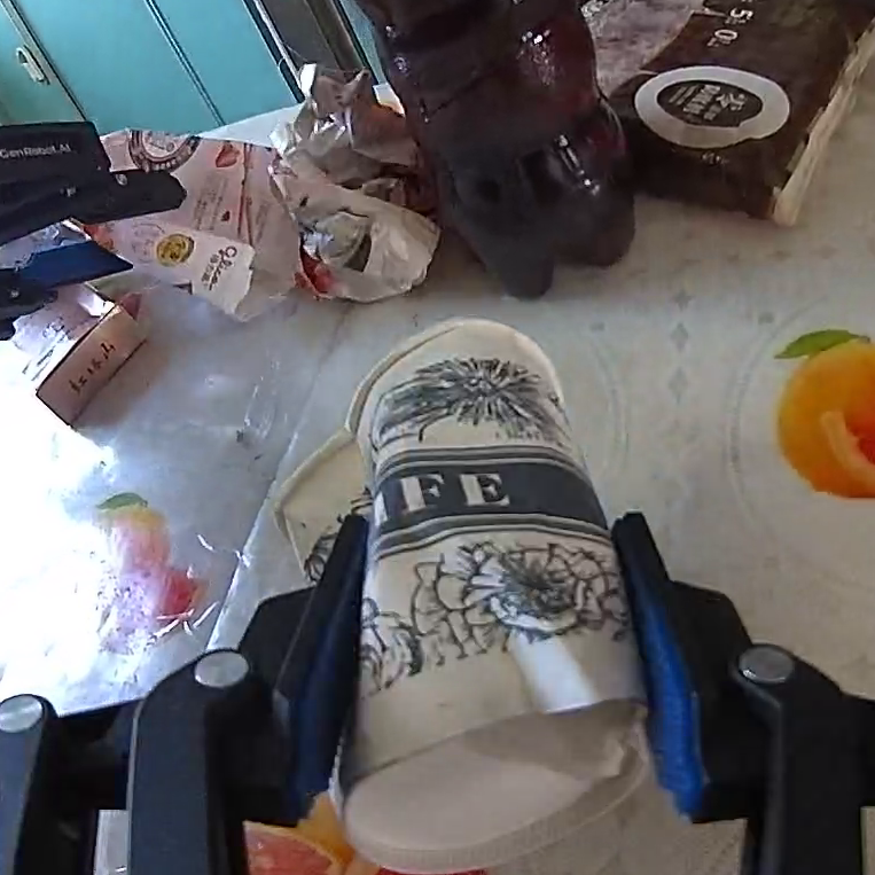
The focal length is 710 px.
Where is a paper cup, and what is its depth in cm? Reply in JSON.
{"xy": [497, 719], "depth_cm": 7.6}
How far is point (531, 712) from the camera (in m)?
0.077
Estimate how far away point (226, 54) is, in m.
0.908
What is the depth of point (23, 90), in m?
1.204
